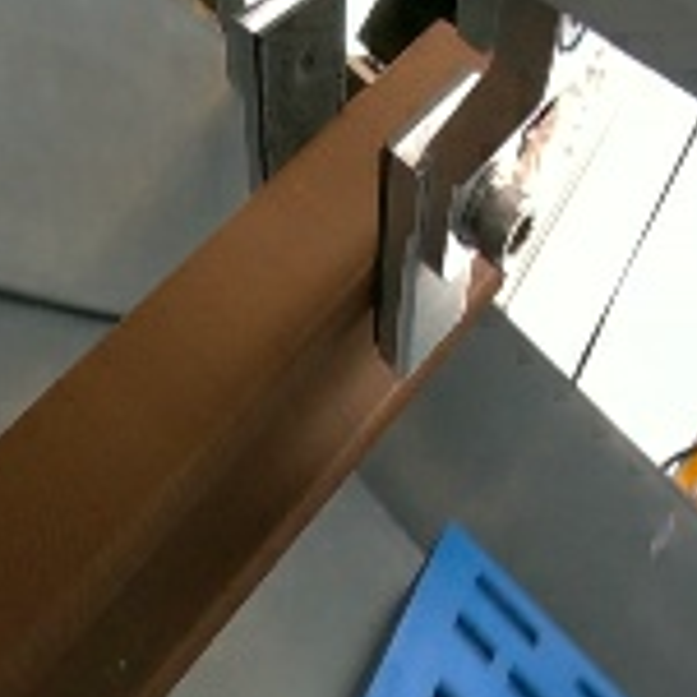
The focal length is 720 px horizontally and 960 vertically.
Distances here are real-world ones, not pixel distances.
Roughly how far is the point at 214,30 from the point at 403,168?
21.73 inches

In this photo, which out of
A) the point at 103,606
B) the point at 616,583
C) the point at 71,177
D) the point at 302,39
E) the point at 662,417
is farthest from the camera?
the point at 662,417

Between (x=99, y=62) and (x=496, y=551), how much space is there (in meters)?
0.381

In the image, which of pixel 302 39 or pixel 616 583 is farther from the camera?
pixel 616 583

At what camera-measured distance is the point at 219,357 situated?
12.4 centimetres

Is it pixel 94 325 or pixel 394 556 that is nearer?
pixel 94 325

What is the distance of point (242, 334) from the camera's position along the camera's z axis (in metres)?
0.126

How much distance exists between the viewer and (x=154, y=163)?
524 mm

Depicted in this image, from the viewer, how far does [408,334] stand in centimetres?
13.1

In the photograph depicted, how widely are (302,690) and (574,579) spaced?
0.260 m

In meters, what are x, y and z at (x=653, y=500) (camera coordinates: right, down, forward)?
(0.213, 0.081, 0.508)

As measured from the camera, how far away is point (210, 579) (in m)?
0.135

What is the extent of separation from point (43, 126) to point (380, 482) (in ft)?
1.010

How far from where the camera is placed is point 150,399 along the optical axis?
0.121m

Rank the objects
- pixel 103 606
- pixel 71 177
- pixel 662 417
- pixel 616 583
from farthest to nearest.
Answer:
pixel 662 417
pixel 616 583
pixel 71 177
pixel 103 606

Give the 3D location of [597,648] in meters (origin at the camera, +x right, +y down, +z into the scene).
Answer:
(0.174, 0.157, 0.499)

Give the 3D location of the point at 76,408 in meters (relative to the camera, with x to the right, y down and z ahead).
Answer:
(-0.046, 0.008, 0.120)

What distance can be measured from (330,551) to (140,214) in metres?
0.219

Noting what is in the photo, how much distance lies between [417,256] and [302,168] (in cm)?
3.5

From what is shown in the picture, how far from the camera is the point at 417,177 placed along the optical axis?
0.361 feet

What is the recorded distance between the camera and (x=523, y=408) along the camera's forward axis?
0.545 m

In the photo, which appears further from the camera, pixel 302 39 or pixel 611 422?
pixel 611 422

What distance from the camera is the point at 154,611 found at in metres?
0.128
